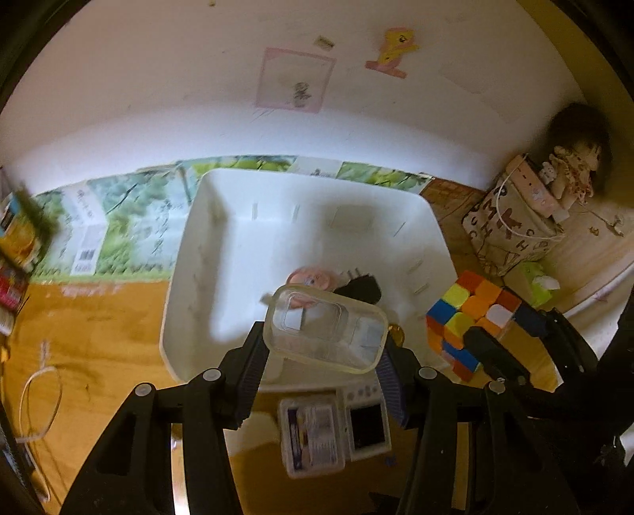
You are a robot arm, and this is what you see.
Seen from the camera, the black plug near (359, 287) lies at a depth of 29.8 centimeters.
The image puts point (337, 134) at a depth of 26.3 centimeters.
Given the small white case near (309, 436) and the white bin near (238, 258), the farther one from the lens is the white bin.
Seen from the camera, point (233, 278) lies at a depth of 29.2 centimeters.
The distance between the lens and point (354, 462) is 20.8 centimeters.
